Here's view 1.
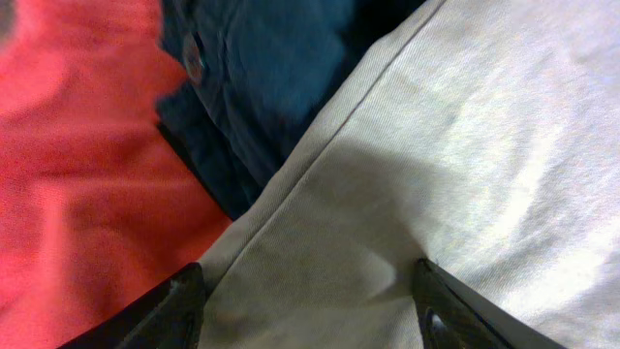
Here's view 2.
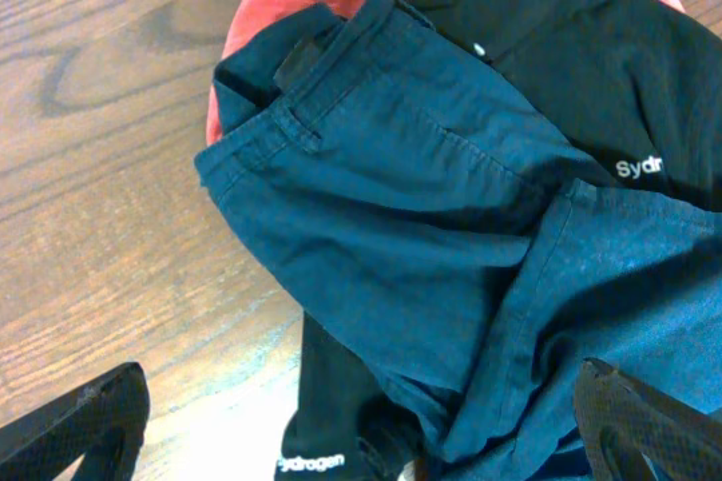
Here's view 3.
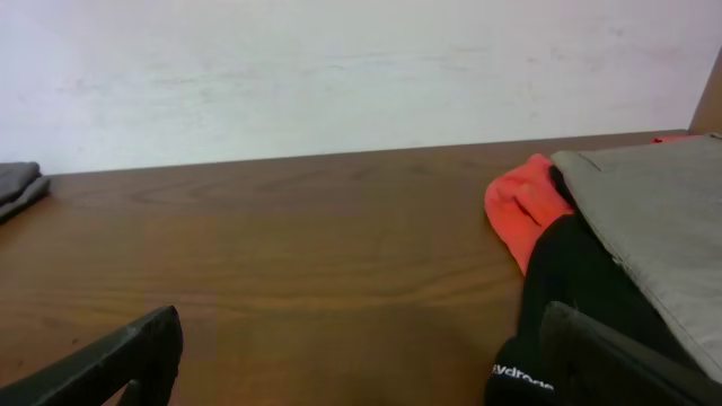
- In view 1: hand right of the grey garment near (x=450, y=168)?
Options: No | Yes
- No
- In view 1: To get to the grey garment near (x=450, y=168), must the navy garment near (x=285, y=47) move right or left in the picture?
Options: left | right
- right
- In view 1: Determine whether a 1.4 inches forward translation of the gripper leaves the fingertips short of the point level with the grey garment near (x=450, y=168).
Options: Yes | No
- No
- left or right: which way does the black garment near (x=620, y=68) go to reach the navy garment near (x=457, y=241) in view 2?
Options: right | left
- left
